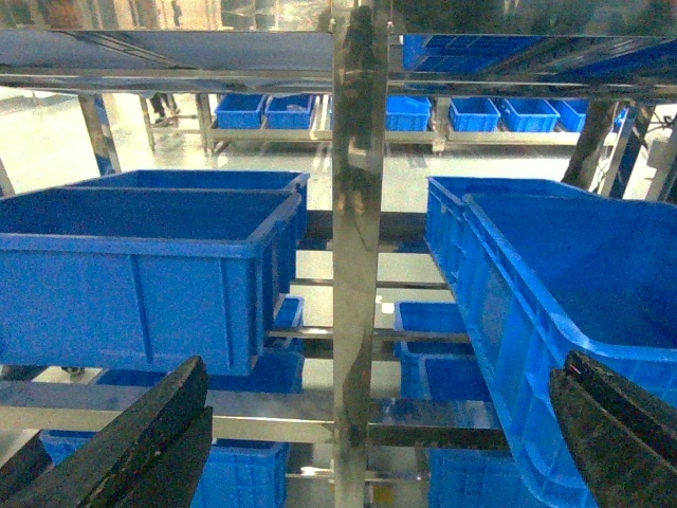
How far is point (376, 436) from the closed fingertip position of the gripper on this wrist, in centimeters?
41.0

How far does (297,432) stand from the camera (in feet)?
1.557

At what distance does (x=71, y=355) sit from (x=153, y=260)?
0.581ft

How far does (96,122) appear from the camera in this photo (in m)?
1.013

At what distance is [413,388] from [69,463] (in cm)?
96.4

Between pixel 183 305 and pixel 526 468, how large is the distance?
382 millimetres

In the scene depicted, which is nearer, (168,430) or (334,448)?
(168,430)

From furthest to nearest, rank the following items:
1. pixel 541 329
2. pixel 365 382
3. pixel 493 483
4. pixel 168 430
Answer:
pixel 493 483 → pixel 365 382 → pixel 541 329 → pixel 168 430

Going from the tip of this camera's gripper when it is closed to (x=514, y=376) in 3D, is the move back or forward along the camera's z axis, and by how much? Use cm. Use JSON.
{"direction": "forward", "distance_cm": 31.8}

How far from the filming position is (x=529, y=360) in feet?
1.237

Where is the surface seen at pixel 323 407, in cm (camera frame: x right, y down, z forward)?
(-2.8, 16.2, 48.2)

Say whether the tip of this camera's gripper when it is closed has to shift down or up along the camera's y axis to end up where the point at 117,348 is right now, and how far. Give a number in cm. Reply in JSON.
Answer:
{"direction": "down", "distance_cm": 7.7}

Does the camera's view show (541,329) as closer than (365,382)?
Yes

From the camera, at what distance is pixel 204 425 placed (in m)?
0.102

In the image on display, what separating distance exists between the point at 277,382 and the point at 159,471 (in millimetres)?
971

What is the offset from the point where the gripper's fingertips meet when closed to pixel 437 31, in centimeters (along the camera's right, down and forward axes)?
(5.0, -17.6, 17.8)

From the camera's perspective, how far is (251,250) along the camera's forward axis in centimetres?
44.9

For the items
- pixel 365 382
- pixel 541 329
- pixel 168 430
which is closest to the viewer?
pixel 168 430

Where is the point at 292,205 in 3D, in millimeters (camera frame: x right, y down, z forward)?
(-87, -93, 675)

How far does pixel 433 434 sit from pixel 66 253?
0.446 metres

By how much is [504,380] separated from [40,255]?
0.517m

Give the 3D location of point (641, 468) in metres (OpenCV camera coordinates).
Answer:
(0.053, 0.037, 0.076)

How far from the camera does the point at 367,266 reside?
358 mm

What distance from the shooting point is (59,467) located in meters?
0.067

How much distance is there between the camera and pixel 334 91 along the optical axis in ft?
0.962

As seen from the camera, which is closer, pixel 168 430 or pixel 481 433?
pixel 168 430

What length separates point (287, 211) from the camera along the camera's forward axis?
0.628m
